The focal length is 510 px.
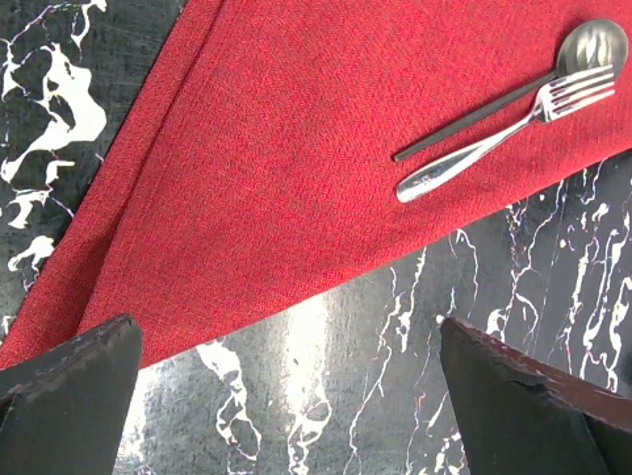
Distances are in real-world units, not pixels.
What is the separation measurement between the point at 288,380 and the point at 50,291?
0.451 ft

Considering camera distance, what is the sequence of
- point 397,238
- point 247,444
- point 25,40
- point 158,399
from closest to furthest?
point 25,40, point 158,399, point 247,444, point 397,238

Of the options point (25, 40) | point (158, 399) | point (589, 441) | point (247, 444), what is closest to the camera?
point (589, 441)

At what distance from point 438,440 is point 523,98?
24.8cm

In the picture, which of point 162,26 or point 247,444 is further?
point 247,444

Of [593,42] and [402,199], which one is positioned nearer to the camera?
[402,199]

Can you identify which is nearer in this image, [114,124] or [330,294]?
[114,124]

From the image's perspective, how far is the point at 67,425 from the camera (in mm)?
95

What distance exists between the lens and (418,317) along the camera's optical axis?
0.338 metres

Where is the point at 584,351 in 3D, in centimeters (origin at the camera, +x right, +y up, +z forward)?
(23.5, -10.1, 45.0)

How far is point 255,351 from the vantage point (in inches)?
10.92

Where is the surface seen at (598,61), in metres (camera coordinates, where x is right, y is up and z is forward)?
(0.196, 0.122, 0.364)

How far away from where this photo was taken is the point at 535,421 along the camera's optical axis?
93 mm

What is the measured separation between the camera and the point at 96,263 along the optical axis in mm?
225

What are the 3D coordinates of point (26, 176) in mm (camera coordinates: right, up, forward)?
(-120, 25, 208)

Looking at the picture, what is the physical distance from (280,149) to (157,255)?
0.083 metres

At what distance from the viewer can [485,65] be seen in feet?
1.098

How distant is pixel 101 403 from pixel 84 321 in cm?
10.9

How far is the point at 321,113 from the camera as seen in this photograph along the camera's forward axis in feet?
0.907

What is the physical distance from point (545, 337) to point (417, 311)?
14.9 cm

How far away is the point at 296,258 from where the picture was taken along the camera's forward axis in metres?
0.273

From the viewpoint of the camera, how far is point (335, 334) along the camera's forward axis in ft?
0.999

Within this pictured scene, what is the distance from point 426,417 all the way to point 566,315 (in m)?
0.162
